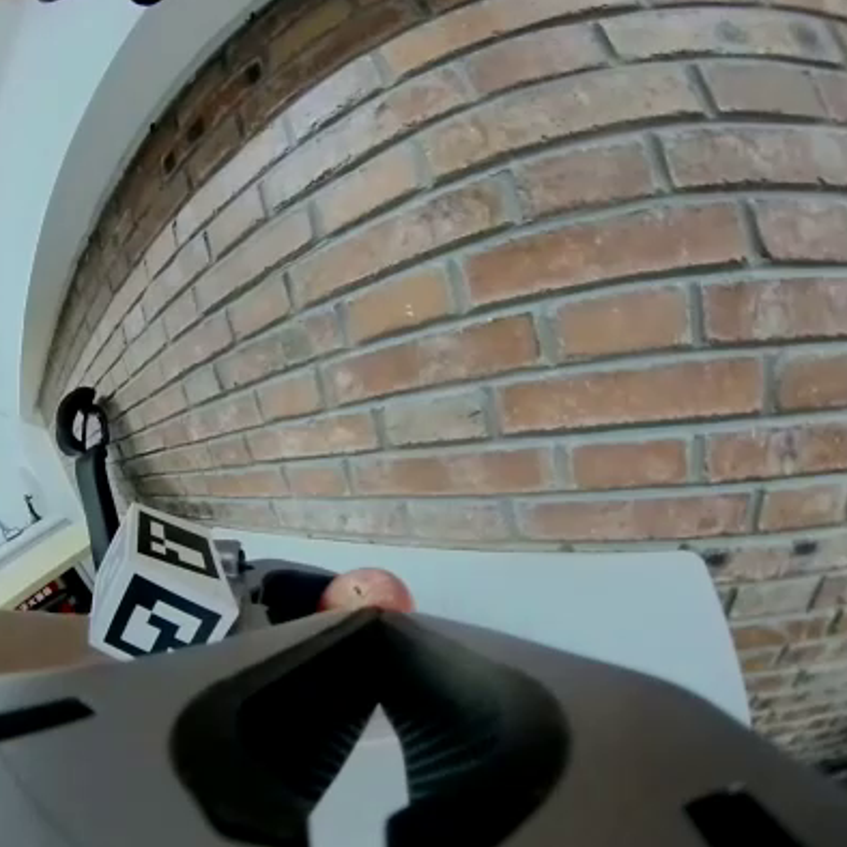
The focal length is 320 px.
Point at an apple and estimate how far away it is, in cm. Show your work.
Pixel: (368, 590)
Edges: (325, 590), (409, 590)
Size in pixels = 409 - 325 = 84 px
True size ≈ 6.7 cm
Depth = focal length × true size / size in pixels = 320 × 6.7 / 84 = 25.5 cm
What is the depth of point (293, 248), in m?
0.304
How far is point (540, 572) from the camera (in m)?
0.296
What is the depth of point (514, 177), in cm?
19.7
